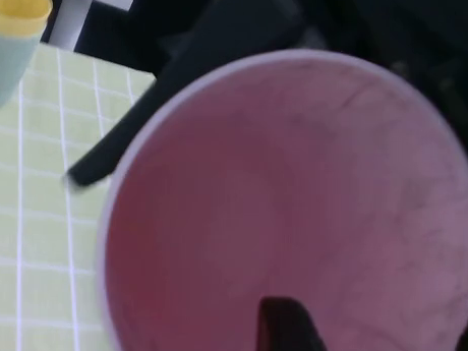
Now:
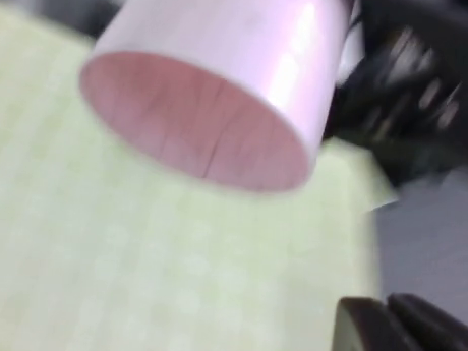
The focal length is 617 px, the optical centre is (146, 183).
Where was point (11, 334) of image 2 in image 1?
out of view
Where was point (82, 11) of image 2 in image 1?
out of view
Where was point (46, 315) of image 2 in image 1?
out of view
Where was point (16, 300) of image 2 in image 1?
out of view
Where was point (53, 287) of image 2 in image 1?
out of view
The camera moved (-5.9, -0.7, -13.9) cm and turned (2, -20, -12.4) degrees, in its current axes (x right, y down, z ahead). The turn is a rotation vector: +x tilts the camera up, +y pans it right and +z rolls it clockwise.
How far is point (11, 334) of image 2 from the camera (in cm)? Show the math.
Match in image 1: out of view, so can't triangulate
Estimated depth ≈ 40.6 cm
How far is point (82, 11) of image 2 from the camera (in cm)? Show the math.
Match in image 1: out of view, so can't triangulate
Estimated depth ≈ 86.8 cm
